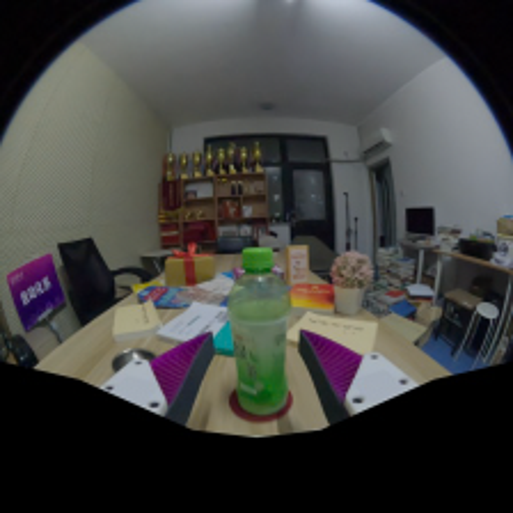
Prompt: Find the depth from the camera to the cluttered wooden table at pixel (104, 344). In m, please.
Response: It's 0.309 m away.

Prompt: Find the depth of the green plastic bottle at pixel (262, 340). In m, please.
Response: It's 0.155 m away.

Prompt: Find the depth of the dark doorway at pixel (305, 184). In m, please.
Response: It's 3.379 m away.

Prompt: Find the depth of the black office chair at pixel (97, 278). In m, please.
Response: It's 1.153 m away.

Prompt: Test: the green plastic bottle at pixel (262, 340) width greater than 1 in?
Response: Yep

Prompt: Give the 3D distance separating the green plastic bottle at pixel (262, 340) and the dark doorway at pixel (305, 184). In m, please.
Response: It's about 3.599 m.

